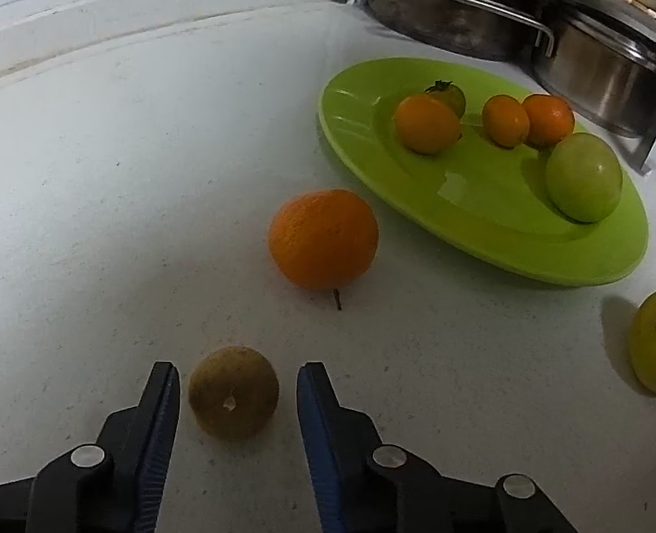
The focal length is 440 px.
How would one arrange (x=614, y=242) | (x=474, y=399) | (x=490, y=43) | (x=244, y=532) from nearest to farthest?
1. (x=244, y=532)
2. (x=474, y=399)
3. (x=614, y=242)
4. (x=490, y=43)

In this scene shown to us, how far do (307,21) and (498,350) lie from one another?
374 mm

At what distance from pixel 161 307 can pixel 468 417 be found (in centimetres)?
12.1

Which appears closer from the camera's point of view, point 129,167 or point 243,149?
point 129,167

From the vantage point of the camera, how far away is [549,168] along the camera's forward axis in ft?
0.73

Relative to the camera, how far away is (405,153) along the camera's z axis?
23.9 centimetres

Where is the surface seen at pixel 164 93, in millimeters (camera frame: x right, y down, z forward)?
(-106, -118, 266)

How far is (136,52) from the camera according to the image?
0.31 m

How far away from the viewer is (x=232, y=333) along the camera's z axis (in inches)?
6.09

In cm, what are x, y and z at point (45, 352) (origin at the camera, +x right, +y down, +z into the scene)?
(-10.1, 3.2, 13.4)

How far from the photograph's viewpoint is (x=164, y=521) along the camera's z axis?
0.351ft

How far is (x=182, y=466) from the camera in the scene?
0.12 m

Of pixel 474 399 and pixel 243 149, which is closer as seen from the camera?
pixel 474 399

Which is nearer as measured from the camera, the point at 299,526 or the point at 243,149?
the point at 299,526

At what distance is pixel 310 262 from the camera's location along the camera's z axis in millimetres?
152

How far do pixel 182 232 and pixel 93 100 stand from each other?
15.2 cm

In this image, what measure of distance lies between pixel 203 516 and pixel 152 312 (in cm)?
7.8

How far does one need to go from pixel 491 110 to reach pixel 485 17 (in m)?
0.18

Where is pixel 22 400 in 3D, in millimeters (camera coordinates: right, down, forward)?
(-103, 48, 120)

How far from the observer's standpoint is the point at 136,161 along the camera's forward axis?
0.698ft

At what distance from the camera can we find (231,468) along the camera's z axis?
0.12 meters

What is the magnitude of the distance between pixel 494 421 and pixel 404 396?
36 millimetres

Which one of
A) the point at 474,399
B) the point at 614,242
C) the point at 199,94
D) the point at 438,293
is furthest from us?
the point at 199,94
